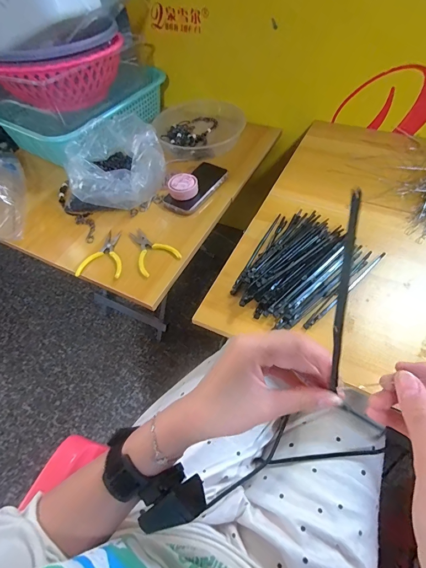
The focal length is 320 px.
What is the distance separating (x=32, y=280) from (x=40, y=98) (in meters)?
0.72

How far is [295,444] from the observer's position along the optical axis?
43.8 cm

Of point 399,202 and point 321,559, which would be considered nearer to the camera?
point 321,559

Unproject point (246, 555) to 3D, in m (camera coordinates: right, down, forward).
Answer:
(0.038, 0.310, 0.366)

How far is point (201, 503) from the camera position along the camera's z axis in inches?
11.44

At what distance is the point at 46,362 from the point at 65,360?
0.06 metres

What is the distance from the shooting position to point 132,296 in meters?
0.54

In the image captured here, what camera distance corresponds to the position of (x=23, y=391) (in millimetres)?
955

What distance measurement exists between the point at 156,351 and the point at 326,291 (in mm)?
664

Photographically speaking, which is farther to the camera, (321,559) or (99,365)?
(99,365)

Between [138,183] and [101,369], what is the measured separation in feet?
2.05

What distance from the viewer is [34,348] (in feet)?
3.40

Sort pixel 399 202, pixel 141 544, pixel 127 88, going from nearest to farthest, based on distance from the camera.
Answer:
pixel 141 544 < pixel 399 202 < pixel 127 88

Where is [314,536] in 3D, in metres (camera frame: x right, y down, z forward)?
(0.115, 0.288, 0.364)

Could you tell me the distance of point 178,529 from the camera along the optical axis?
0.35 m

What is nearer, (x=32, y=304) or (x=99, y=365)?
(x=99, y=365)

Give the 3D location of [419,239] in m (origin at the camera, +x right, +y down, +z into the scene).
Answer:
(0.330, -0.072, 0.512)

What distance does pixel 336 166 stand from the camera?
634 millimetres

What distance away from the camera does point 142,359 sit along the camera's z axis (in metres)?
0.99

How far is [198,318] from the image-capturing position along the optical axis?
18.65 inches

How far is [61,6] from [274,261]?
625mm

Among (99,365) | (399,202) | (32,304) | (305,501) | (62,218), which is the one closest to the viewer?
(305,501)

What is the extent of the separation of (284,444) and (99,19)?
0.79 metres
